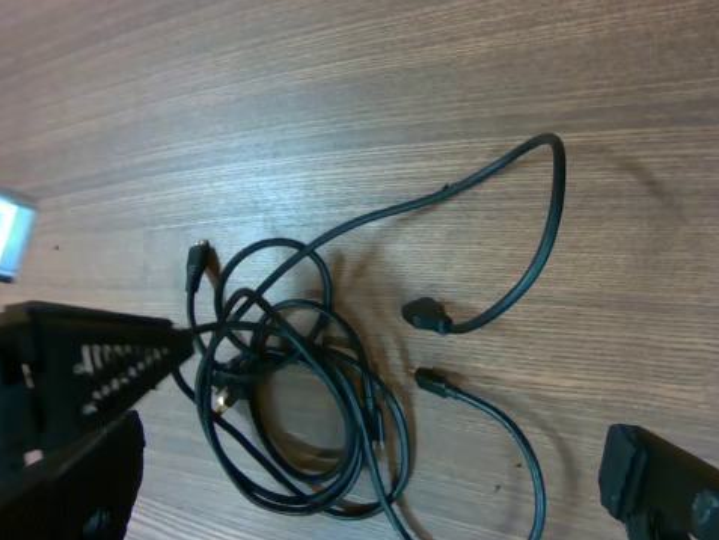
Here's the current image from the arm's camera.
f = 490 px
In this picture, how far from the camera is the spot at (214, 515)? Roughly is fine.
Around 15 inches.
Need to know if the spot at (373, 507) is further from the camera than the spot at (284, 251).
No
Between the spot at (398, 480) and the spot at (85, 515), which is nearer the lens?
It's the spot at (85, 515).
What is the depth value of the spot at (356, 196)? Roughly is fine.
Estimated at 13 inches.
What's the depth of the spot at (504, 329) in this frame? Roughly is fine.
Depth: 11 inches.
